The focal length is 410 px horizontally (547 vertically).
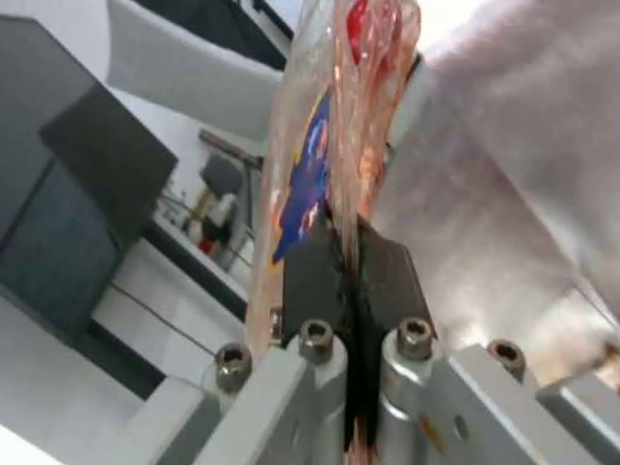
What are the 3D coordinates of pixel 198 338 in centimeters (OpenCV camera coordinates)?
(-32.8, 23.3, 120.2)

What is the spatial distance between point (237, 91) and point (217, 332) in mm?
704

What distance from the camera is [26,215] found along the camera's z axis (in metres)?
0.792

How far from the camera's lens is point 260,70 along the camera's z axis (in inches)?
59.17

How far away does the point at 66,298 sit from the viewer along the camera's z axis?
0.773 metres

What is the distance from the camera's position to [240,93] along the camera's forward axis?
159.8cm

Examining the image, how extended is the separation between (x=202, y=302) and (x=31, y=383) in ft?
1.974

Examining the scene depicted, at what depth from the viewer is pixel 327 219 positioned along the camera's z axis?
13.6 cm

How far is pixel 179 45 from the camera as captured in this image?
134.9cm

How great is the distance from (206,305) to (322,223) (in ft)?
4.135

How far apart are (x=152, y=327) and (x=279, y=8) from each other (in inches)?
76.05

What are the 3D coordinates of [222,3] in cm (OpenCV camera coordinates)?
(-33.1, -64.4, 154.2)

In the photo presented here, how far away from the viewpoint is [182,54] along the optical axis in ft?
4.566

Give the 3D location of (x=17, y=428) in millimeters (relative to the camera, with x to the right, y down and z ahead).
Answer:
(-503, 254, 693)

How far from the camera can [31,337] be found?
2.624 feet

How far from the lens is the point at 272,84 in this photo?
154.2cm
